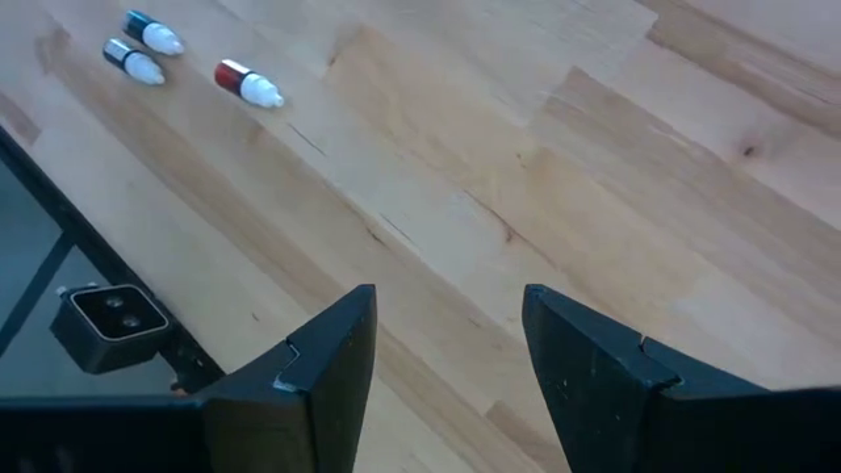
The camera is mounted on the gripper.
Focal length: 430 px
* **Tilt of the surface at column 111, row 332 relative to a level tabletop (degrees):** 83°
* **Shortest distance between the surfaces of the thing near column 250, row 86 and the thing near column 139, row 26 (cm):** 5.3 centimeters
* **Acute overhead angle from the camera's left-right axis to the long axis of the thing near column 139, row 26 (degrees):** 28°
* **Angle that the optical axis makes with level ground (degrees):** 74°
